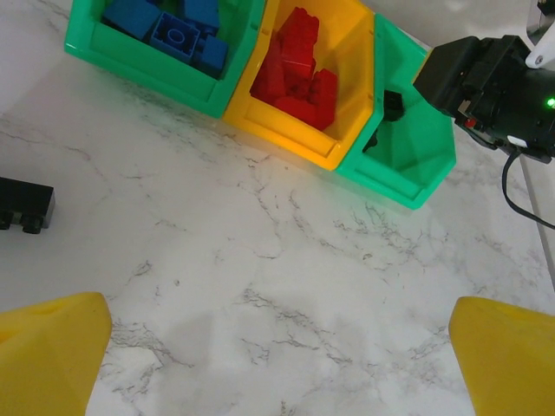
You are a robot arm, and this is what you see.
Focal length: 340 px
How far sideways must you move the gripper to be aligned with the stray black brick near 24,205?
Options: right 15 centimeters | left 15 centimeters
left 15 centimeters
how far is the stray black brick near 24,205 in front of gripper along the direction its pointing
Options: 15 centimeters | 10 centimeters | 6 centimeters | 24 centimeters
10 centimeters
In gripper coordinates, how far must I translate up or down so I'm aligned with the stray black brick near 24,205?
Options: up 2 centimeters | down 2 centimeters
down 2 centimeters
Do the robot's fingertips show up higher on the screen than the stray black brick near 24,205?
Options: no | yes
no
